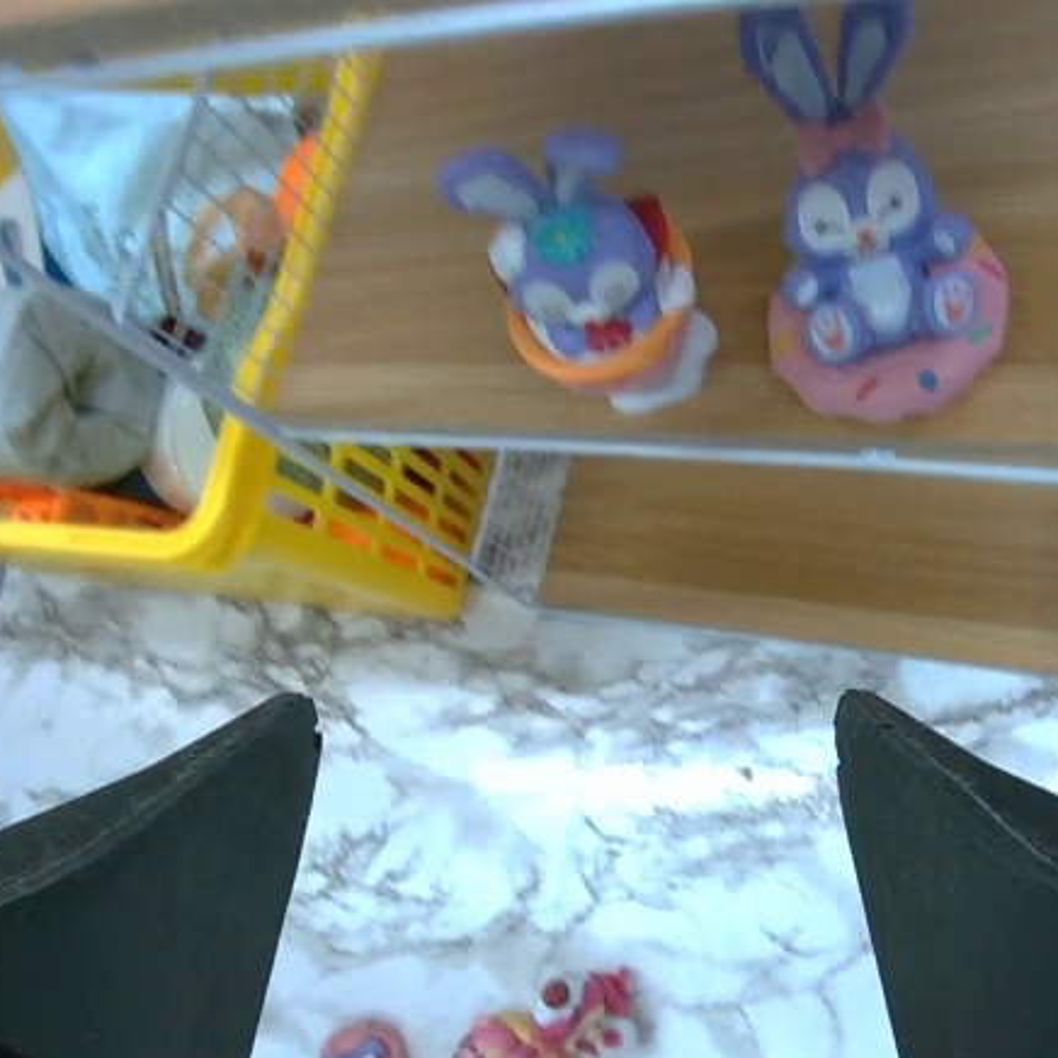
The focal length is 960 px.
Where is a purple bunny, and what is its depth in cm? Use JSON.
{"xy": [573, 256], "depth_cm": 21.9}
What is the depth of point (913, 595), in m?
0.481
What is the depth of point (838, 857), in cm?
47.1
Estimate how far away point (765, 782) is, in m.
0.494
